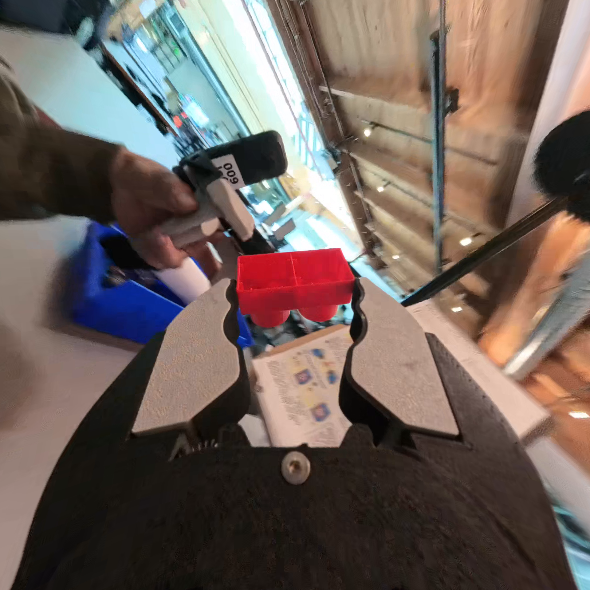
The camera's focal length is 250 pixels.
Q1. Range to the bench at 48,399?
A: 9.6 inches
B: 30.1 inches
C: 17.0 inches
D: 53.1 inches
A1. A

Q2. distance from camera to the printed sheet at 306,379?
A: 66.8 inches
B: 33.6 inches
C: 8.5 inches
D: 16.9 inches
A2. D

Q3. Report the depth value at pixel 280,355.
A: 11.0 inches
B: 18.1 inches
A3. B

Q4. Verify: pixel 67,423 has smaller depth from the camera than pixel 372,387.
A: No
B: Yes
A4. A

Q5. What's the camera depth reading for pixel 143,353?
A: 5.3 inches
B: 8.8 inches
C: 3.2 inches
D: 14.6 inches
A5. C

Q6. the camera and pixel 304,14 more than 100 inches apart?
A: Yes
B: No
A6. A

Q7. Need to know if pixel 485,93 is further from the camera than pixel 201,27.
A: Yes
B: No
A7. B

